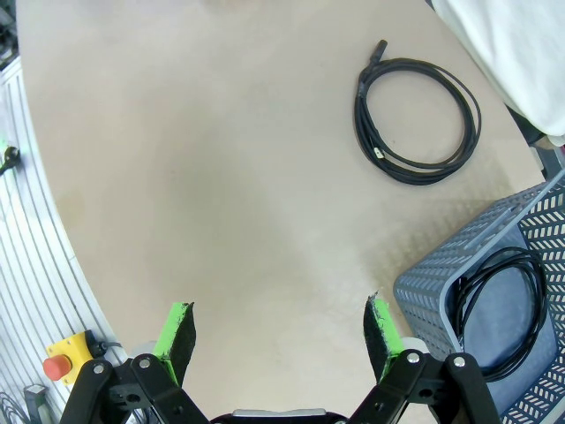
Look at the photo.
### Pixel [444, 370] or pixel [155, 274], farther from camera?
pixel [155, 274]

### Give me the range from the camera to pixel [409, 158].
34.7 centimetres

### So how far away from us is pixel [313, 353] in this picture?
32.4 centimetres

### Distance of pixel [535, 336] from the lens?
31.1 centimetres

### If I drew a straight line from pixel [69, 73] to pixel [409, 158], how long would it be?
46.8 centimetres

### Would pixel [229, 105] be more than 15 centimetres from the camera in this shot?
yes

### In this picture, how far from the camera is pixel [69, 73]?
34.5 centimetres

